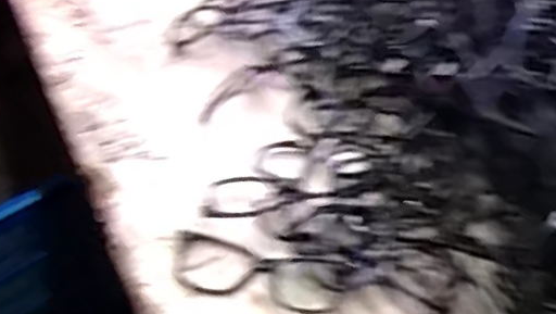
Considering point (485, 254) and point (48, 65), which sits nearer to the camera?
point (485, 254)

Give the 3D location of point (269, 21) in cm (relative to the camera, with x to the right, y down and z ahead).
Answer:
(-0.9, -14.4, 73.5)

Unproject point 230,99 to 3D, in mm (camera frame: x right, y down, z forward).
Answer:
(-47, -58, 696)

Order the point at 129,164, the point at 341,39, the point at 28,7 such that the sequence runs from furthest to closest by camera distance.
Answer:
1. the point at 28,7
2. the point at 341,39
3. the point at 129,164

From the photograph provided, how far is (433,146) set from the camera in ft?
2.038

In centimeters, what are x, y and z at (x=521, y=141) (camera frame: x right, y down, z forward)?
(20.7, -1.3, 58.3)

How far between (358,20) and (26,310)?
35.05 inches

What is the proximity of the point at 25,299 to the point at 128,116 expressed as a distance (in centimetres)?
71.8

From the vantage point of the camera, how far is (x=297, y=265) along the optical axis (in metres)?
0.566

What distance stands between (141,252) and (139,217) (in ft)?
0.117

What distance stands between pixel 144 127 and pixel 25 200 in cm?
49.8

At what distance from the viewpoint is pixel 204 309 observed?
54.1 centimetres

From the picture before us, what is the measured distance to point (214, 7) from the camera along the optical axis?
762 millimetres

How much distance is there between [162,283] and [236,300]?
0.060m

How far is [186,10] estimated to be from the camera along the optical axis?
0.778 meters

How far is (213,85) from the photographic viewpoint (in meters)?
0.703

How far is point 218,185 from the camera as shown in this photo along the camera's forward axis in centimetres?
61.5

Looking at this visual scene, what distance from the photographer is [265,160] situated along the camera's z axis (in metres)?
0.640

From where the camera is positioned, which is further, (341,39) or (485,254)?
(341,39)

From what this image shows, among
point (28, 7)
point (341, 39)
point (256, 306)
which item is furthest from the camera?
point (28, 7)

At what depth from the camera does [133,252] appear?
57.2cm

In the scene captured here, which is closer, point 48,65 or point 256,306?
point 256,306

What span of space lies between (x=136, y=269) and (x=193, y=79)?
9.08 inches
